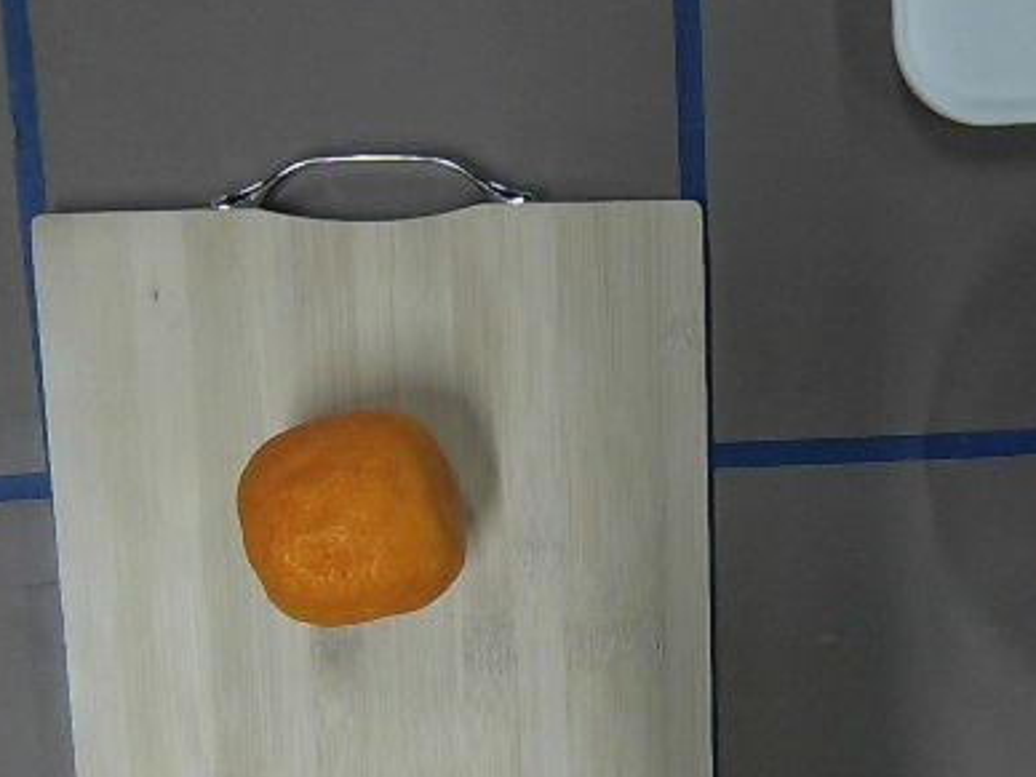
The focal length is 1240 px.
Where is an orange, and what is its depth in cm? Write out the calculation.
Position in the image: (351, 511)
Edges: (243, 542), (456, 493)
Span in pixels = √((456 - 243)² + (542 - 493)²) = 219 px
Physical span ≈ 7.2 cm
Depth = focal length · physical span / span in pixels = 1240 · 7.2 / 219 = 40.8 cm
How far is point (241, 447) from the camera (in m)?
0.452
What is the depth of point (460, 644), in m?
0.464
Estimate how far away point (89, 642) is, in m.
0.460
